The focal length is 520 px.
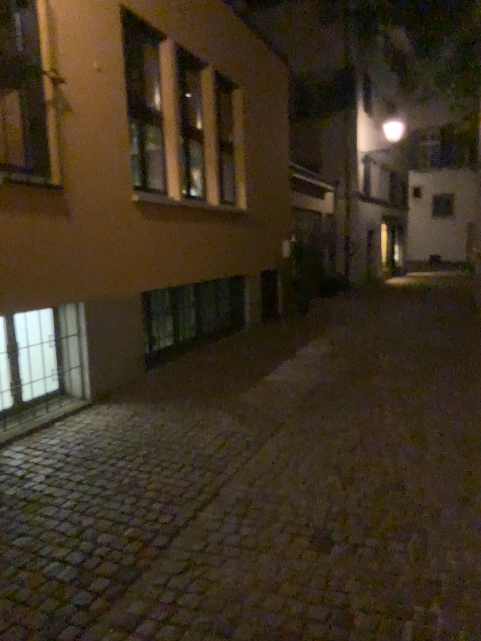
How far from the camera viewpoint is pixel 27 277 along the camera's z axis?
14.5 ft

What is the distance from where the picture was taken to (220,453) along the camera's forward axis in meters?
3.94

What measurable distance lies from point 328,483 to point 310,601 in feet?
3.74

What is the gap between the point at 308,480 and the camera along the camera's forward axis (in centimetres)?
343

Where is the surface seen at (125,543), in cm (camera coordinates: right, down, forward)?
(-61, 124, 282)

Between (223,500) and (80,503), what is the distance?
0.88m

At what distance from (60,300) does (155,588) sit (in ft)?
9.86

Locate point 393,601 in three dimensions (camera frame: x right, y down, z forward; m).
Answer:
(0.66, 1.23, 2.24)

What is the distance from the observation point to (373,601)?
88.7 inches

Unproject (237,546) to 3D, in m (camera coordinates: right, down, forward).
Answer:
(-0.01, 1.21, 2.73)

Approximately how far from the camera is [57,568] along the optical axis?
261cm

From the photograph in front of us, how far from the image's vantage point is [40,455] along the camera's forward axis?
12.9 ft

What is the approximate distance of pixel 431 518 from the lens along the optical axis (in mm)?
2883

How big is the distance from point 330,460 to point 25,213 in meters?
3.13

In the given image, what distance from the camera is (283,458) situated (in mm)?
3818

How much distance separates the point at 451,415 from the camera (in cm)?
445
